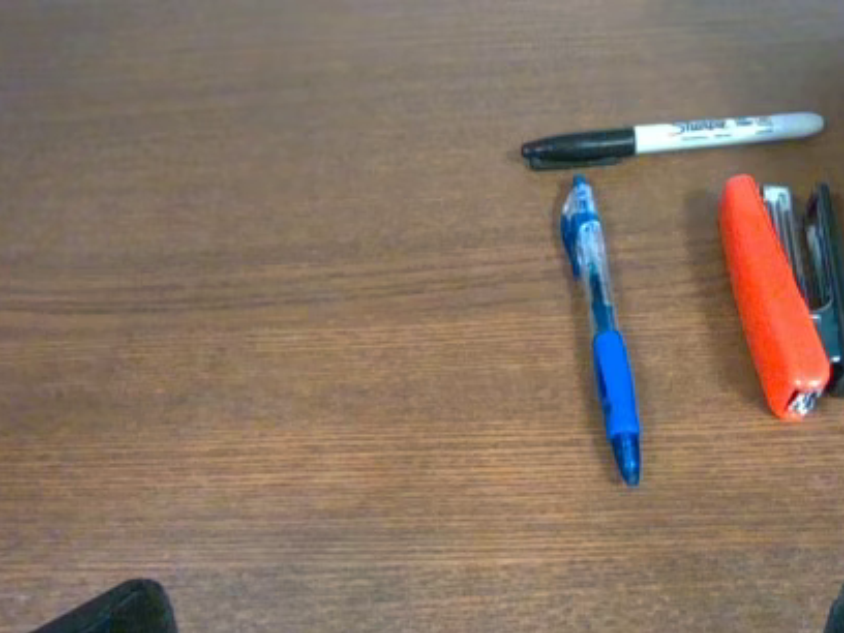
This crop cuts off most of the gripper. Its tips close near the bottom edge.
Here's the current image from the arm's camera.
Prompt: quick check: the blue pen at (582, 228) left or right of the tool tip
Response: right

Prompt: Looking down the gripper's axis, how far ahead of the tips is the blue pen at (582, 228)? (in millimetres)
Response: 199 millimetres

